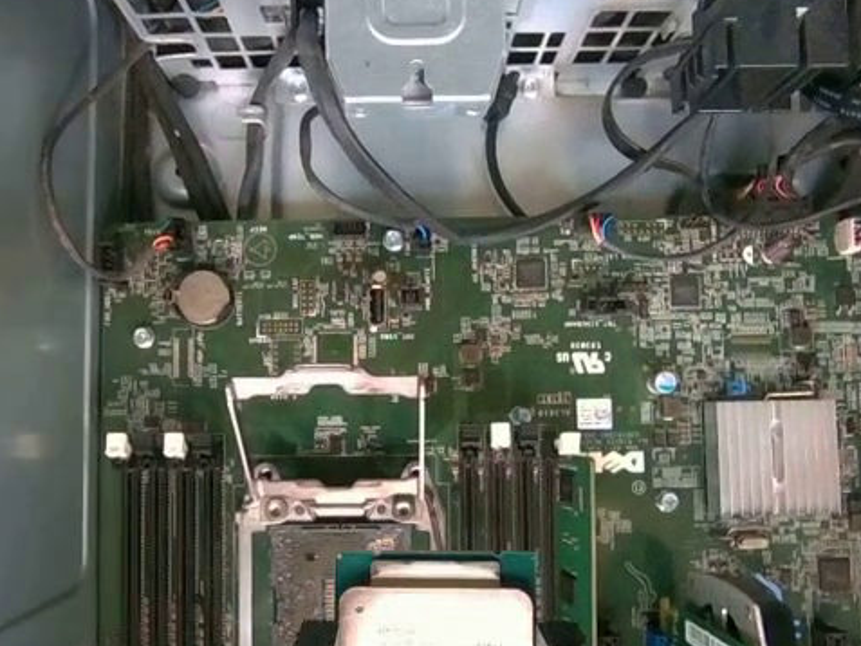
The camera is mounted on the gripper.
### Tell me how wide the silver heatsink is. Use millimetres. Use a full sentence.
The real-world width of the silver heatsink is close to 45mm.

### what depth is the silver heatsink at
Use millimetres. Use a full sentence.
By my estimate, the silver heatsink is 253mm from the camera.

